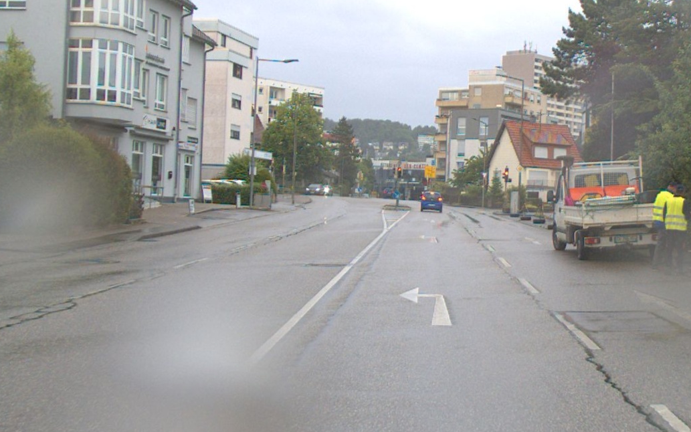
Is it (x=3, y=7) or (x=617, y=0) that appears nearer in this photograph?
(x=3, y=7)

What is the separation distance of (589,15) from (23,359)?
5301cm

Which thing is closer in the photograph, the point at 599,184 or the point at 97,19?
the point at 599,184

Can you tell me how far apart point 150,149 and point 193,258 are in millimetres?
30189

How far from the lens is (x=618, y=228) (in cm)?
2420

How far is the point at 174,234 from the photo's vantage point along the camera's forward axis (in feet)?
114

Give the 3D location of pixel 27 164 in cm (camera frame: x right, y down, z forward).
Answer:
(-891, -140, 3163)

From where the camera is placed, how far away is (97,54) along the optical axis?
45203mm

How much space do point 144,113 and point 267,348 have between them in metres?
39.7

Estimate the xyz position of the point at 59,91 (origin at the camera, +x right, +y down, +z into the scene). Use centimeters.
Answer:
(-1149, -483, 4521)

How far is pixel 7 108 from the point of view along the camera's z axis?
3883 cm

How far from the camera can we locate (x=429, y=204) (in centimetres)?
7929

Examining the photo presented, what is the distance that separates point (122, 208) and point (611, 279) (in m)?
20.6

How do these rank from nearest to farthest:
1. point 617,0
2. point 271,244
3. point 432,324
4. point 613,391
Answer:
point 613,391
point 432,324
point 271,244
point 617,0

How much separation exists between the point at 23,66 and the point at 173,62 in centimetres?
1609

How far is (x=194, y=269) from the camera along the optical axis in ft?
67.7

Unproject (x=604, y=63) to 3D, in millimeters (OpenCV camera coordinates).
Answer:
(11458, -6461, 46940)

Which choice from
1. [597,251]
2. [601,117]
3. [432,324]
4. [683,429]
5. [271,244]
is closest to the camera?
[683,429]

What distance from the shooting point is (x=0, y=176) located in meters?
32.2

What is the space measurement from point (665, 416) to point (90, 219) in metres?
27.3

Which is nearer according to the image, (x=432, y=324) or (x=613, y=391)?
(x=613, y=391)

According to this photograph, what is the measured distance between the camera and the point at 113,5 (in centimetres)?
4549

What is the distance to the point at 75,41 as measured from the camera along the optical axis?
45955 millimetres
